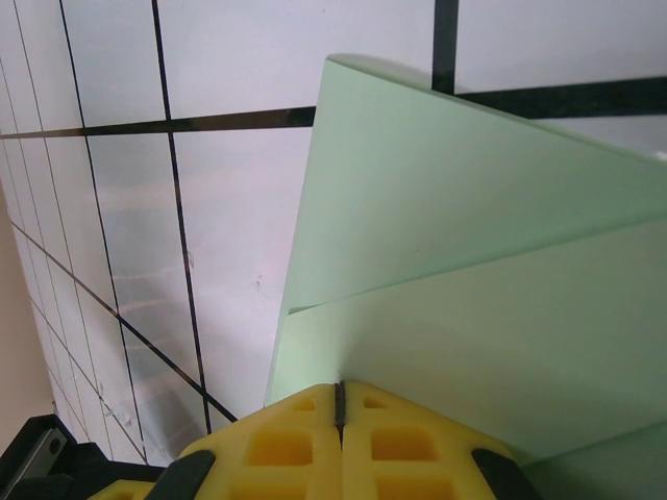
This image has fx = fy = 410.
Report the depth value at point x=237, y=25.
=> 9.5 cm.
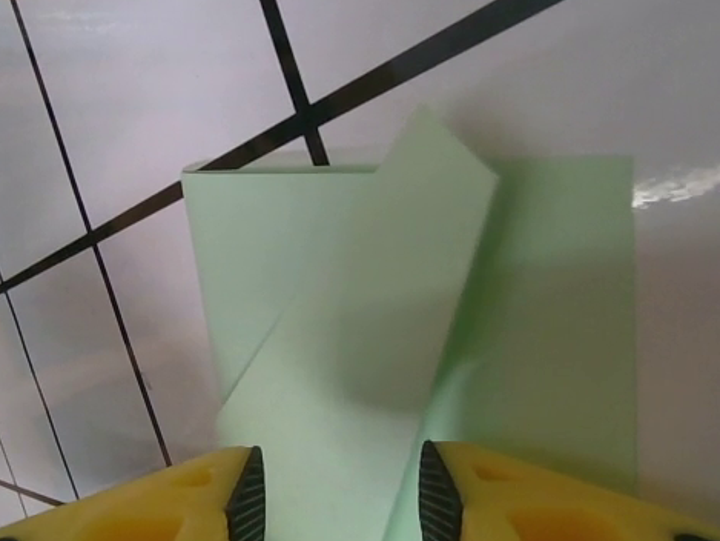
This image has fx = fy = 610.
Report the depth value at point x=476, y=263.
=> 8.7 cm.
